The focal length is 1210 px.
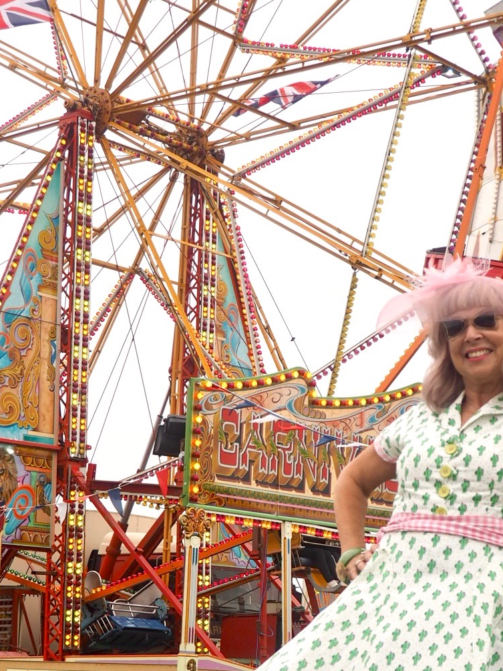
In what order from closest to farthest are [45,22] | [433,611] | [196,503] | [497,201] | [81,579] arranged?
[433,611] → [196,503] → [81,579] → [45,22] → [497,201]

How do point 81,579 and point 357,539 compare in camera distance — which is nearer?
point 357,539

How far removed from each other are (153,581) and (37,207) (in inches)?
176

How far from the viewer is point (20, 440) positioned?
42.8 ft

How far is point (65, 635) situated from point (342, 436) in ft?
11.5

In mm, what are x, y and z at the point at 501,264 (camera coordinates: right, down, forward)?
(3260, -926, 15849)

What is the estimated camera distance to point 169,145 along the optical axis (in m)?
16.6

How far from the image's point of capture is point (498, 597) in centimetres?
232

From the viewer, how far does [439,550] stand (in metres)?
2.42

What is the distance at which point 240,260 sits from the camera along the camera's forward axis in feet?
57.6

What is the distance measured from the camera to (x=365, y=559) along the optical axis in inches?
103

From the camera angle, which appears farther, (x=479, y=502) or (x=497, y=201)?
(x=497, y=201)

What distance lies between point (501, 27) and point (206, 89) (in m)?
3.47

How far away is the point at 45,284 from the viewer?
13965 millimetres

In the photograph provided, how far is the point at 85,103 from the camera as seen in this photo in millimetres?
15164

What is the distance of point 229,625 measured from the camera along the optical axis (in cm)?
1803

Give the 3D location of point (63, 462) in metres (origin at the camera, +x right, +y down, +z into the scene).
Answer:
(-2.04, 1.38, 13.16)

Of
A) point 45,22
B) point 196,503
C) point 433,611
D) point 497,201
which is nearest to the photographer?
point 433,611

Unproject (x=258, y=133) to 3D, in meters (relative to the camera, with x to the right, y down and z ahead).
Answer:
(0.11, -2.69, 16.62)

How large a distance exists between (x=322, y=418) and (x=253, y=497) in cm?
123

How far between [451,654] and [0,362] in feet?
37.7

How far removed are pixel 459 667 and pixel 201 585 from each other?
1368 centimetres

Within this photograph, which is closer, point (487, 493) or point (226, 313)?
point (487, 493)
